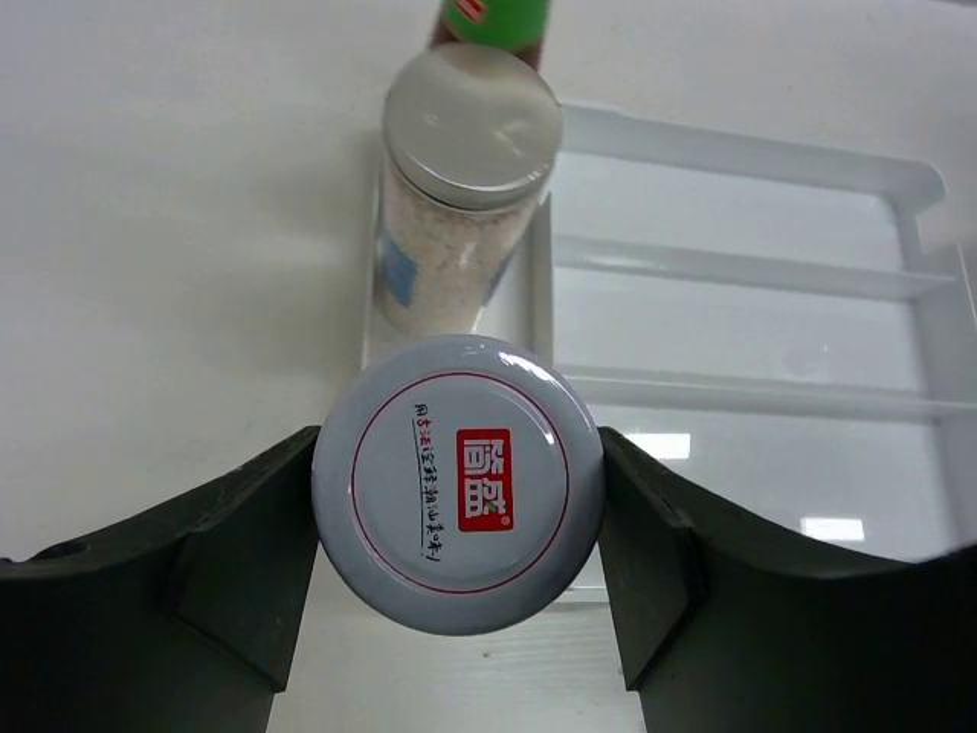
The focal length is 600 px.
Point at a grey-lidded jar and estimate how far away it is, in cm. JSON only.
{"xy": [473, 121], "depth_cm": 19.1}
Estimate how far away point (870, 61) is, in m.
0.446
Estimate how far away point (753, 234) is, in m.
0.382
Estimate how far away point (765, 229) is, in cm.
38.5
